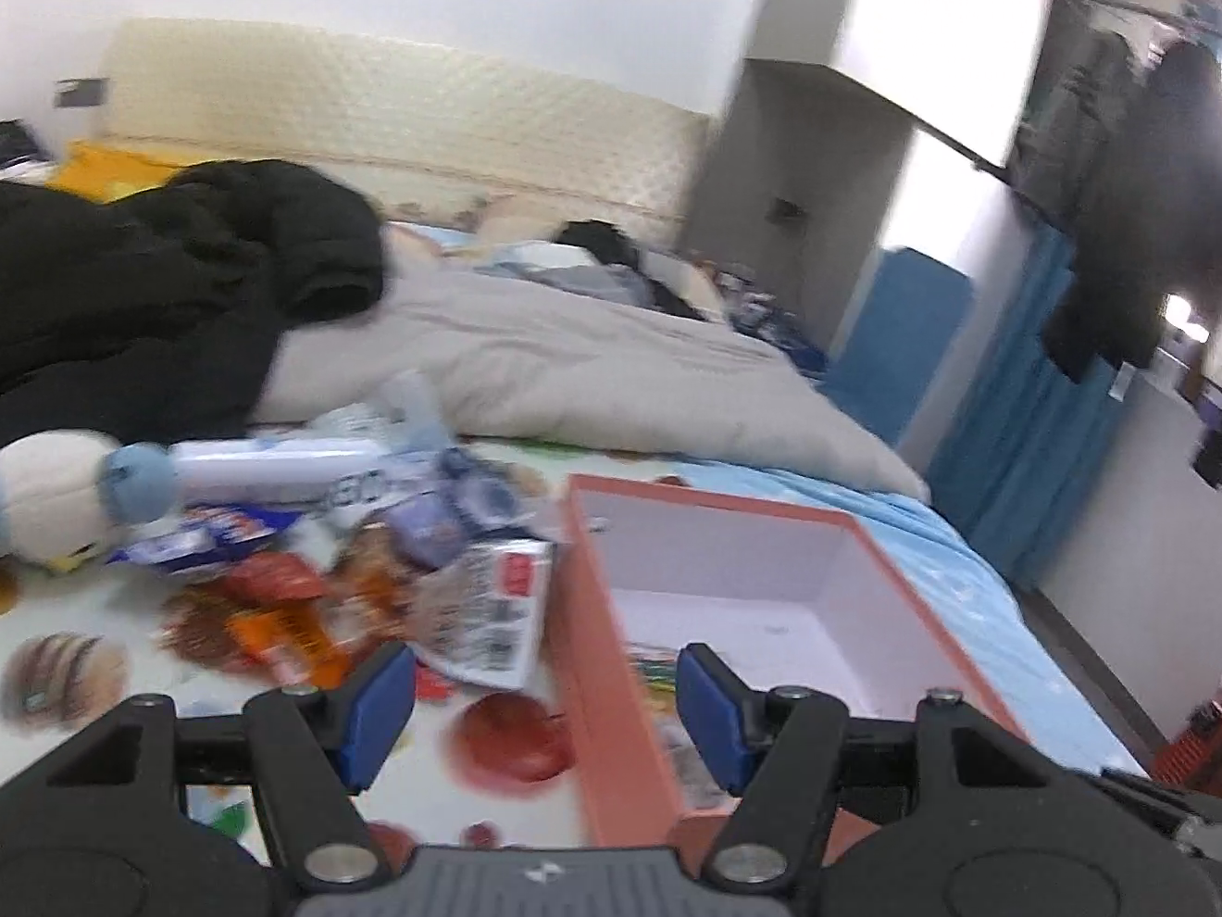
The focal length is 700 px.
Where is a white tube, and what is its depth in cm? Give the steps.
Location: (276, 467)
Edges: (280, 439), (280, 503)
Apparent size = 503 - 439 = 64 px
Actual size ≈ 5.9 cm
Depth = focal length * actual size / apparent size = 700 * 5.9 / 64 = 64.5 cm
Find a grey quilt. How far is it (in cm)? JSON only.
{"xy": [577, 370], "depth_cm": 93.5}
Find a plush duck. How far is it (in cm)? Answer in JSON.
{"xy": [7, 499], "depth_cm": 40.1}
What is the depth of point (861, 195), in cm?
180.8
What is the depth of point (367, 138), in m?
1.70
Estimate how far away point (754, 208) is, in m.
2.08
